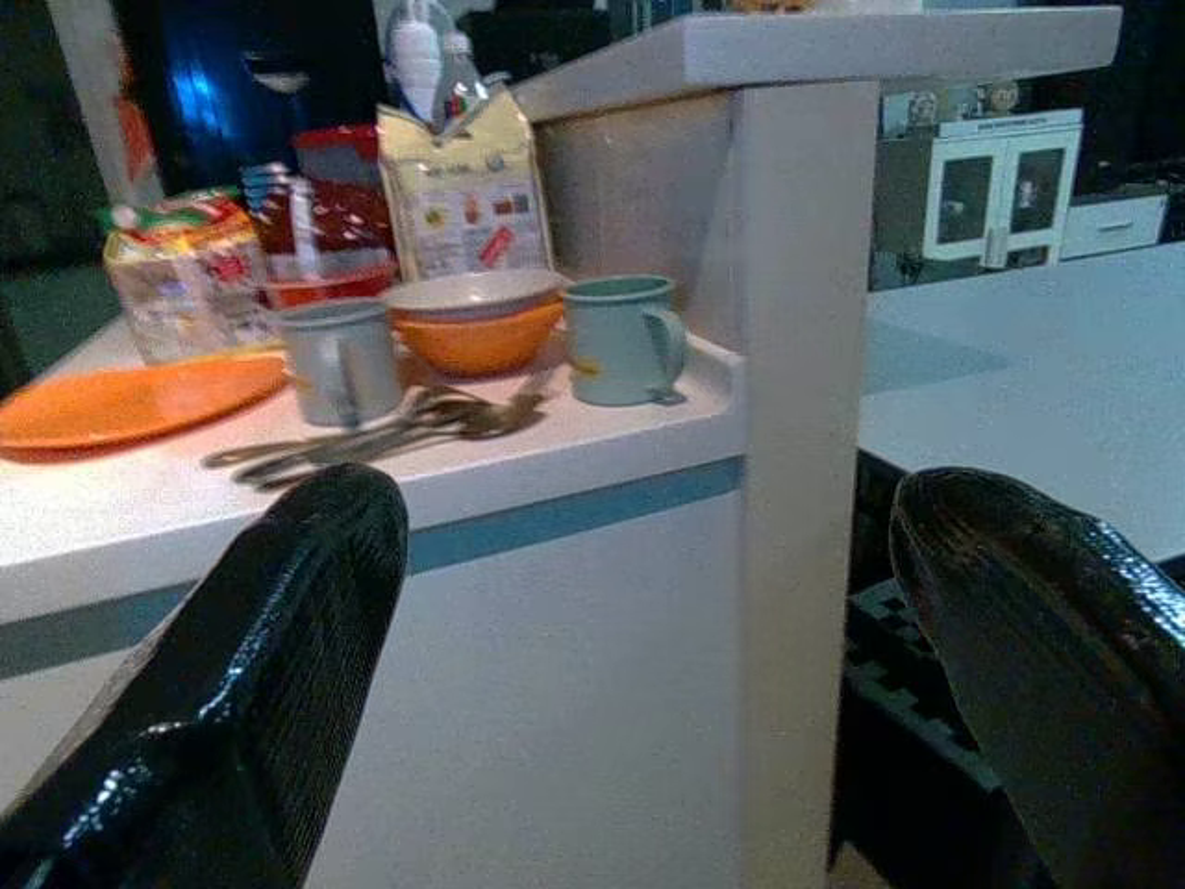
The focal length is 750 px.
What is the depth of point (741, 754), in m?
0.634
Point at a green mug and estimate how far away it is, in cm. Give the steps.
Location: (626, 341)
Endpoints: (569, 343), (685, 337)
Span in the image = √((685 − 569)² + (343 − 337)²) = 116 px
True span ≈ 8.4 cm
Depth = focal length × true span ÷ span in the image = 750 × 8.4 ÷ 116 = 54.3 cm
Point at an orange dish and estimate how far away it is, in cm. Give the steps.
Location: (487, 347)
Endpoints: (410, 347), (546, 336)
Span in the image = √((546 − 410)² + (347 − 336)²) = 136 px
True span ≈ 11.0 cm
Depth = focal length × true span ÷ span in the image = 750 × 11.0 ÷ 136 = 60.7 cm
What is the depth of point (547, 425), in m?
0.506
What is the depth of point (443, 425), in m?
0.515
